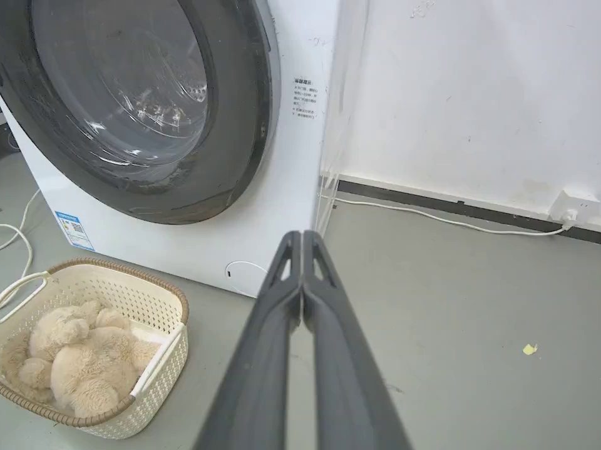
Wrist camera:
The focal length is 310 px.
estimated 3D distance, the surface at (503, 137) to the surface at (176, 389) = 986 mm
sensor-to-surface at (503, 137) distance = 834 mm
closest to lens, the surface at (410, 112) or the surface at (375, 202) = the surface at (410, 112)
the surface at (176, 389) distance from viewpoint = 543 mm
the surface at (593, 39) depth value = 659 mm
